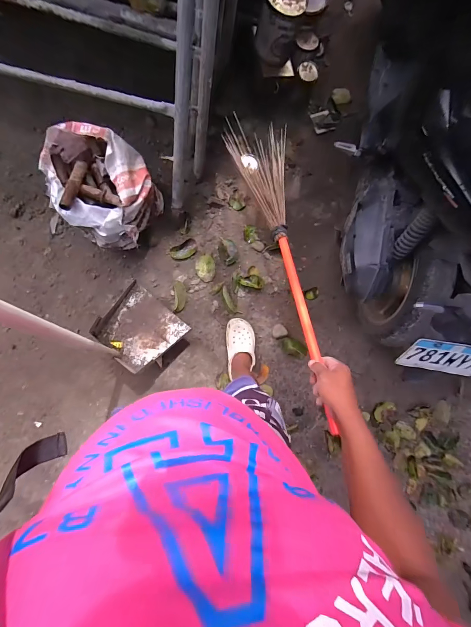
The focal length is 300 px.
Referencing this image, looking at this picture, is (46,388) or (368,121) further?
(46,388)

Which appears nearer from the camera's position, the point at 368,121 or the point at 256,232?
the point at 368,121

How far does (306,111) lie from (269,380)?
1.33m

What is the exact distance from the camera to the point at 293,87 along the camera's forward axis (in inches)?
55.32

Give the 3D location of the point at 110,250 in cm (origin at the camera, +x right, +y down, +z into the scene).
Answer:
(-56.0, -28.2, 136.1)

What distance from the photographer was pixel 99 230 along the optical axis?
1094 millimetres

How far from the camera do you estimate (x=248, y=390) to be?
791 mm

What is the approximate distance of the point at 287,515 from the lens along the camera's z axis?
223 mm

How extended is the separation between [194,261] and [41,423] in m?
0.95

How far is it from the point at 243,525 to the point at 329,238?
1.36 meters

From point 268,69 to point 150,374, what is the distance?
4.807 feet

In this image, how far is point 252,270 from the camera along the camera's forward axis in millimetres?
1404

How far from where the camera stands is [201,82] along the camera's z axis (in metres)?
1.02

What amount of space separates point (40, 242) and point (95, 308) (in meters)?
0.38

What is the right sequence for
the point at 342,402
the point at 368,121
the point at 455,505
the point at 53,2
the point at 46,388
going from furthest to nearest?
1. the point at 455,505
2. the point at 46,388
3. the point at 368,121
4. the point at 53,2
5. the point at 342,402

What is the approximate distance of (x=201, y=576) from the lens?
17.5cm

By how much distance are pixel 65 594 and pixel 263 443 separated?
0.20 metres

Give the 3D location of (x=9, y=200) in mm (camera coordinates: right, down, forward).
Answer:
(-988, -495, 1330)

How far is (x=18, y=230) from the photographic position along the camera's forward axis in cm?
134.5

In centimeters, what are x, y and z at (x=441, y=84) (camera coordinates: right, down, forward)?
(55.2, -61.2, 79.6)

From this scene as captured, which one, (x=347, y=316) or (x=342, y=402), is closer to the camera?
(x=342, y=402)

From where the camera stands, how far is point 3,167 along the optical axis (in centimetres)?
139.2

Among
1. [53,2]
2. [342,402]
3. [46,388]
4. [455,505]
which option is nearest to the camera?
[342,402]
